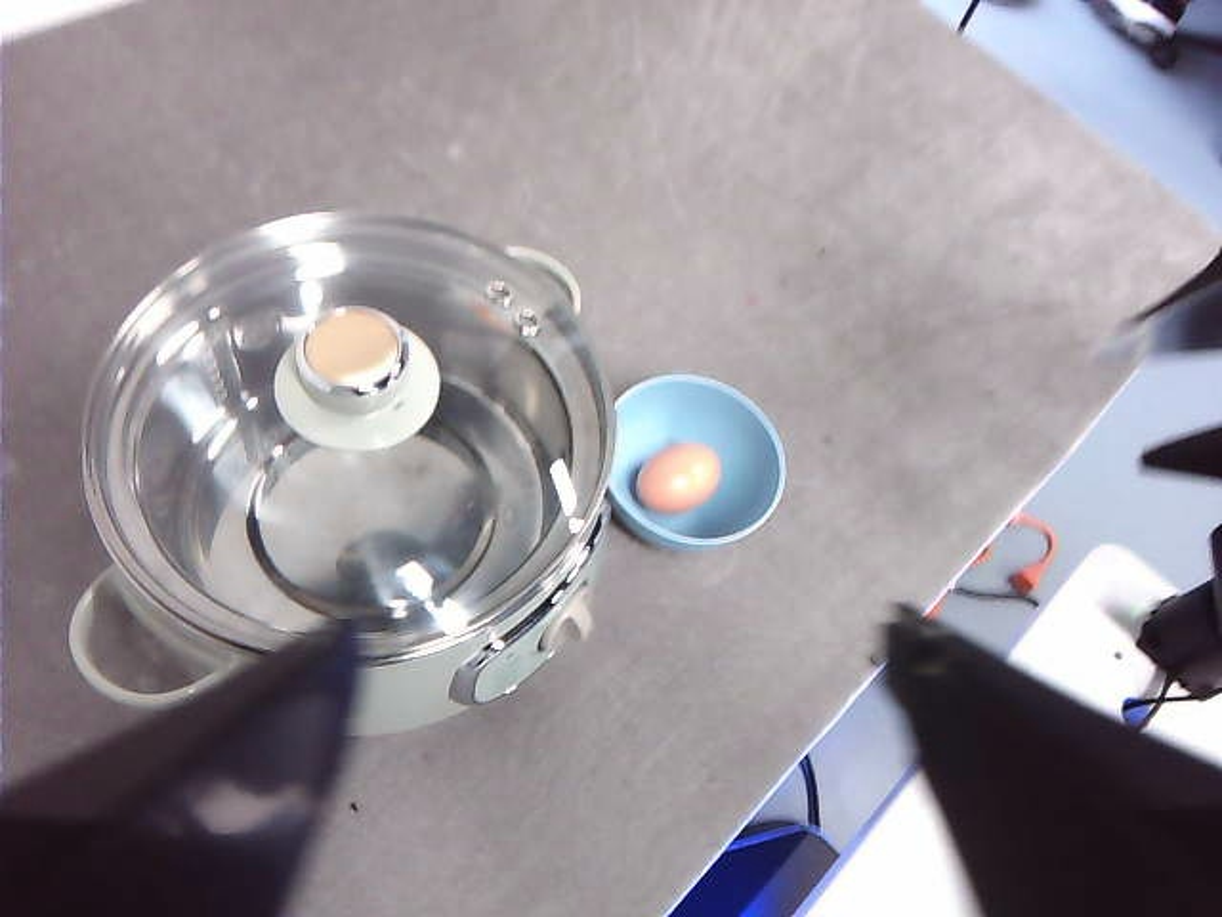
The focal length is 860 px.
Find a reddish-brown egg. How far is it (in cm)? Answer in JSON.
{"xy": [678, 476], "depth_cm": 53.9}
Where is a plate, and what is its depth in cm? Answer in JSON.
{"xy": [736, 430], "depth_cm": 56.4}
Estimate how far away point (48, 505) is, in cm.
50.7
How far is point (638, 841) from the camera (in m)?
0.474
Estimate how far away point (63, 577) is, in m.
0.489
